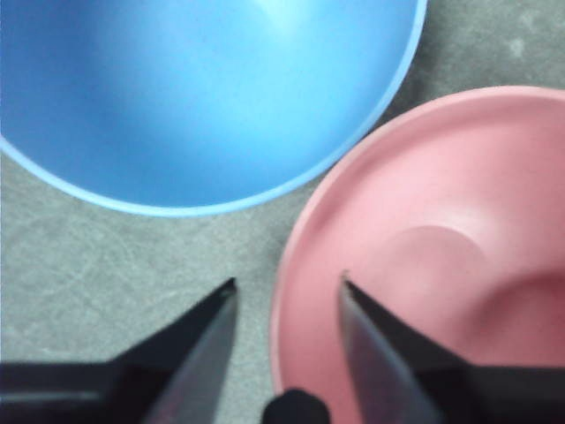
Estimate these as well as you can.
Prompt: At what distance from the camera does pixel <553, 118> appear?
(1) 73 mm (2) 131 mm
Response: 2

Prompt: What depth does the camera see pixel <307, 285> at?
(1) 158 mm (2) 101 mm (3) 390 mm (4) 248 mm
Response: 1

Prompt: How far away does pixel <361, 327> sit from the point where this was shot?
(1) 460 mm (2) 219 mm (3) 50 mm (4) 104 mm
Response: 4

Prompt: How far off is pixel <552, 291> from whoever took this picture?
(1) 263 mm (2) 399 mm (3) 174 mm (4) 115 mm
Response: 3

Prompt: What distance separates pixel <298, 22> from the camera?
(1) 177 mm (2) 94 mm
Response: 1

